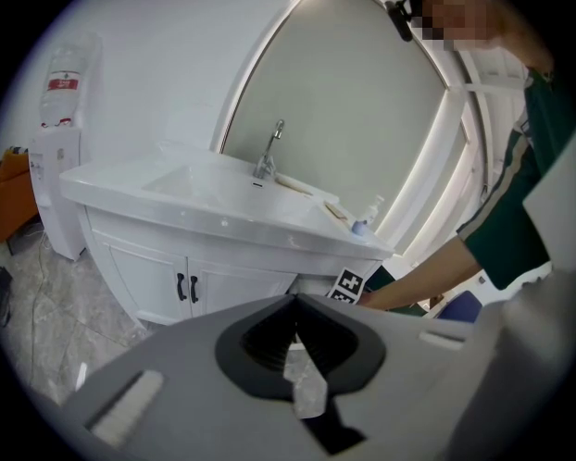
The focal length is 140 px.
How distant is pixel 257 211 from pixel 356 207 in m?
0.880

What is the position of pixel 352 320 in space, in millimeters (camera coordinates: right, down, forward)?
(35, 50, 65)

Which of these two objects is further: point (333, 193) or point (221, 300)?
point (333, 193)

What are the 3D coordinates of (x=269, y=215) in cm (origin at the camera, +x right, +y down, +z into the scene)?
(-8.7, -7.0, 63.4)

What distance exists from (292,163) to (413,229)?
74.47 inches

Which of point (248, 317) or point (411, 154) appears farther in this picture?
point (411, 154)

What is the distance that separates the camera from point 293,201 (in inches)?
26.01

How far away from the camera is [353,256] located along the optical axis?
39.0 cm

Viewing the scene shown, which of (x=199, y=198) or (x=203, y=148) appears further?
(x=203, y=148)

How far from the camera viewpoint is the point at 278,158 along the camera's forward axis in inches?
30.32

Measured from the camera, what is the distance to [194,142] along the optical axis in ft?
1.634

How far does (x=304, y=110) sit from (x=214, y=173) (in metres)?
0.609

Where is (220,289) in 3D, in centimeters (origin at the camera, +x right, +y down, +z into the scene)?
(-18.7, 16.4, 35.2)

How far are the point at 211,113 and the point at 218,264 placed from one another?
626 mm

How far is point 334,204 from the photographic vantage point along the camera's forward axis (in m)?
0.812

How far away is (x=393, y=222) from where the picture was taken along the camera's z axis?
3.987 feet

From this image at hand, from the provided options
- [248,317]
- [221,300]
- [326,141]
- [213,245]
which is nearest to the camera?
[248,317]

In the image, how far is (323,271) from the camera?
0.405 metres

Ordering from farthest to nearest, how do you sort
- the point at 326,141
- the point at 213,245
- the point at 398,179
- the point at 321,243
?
the point at 398,179, the point at 326,141, the point at 321,243, the point at 213,245

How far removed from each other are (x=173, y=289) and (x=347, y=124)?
117.8 cm

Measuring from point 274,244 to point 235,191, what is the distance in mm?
389

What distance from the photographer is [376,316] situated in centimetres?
6.5

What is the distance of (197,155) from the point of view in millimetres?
510
